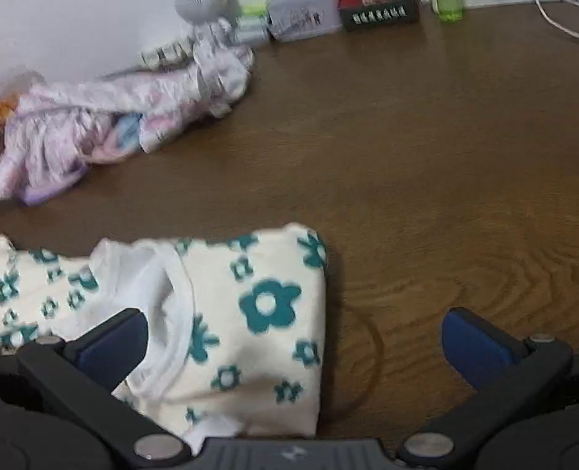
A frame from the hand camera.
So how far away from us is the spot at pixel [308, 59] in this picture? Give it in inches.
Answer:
21.8
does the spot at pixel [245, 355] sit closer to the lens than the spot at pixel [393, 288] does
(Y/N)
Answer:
Y
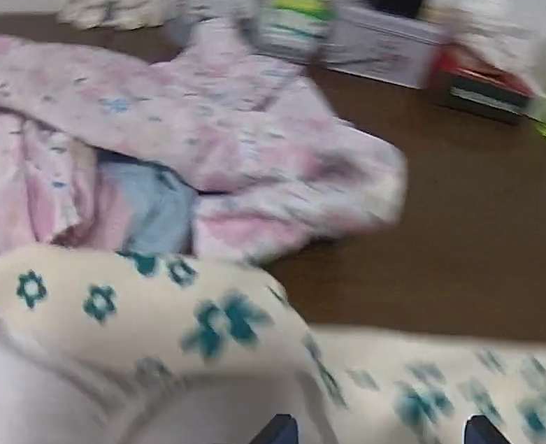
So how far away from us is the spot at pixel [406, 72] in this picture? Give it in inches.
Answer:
18.7
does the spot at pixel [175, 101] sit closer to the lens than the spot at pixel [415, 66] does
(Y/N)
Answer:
Y
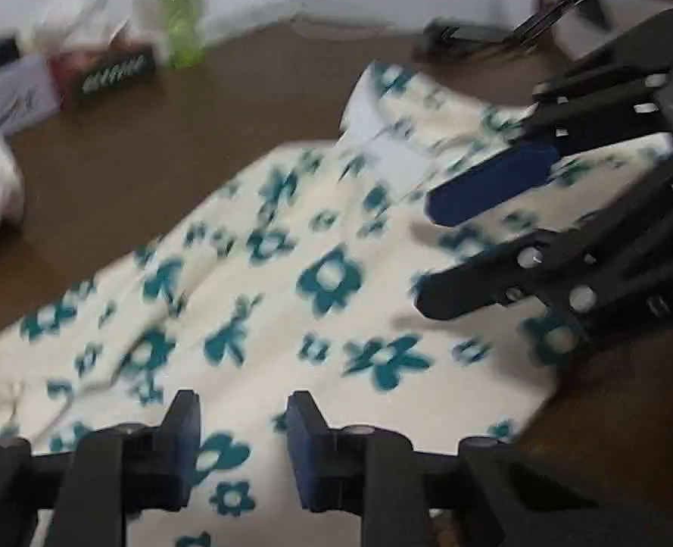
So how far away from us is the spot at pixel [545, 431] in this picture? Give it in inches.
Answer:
7.3
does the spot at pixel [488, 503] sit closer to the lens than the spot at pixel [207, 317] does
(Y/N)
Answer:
Y
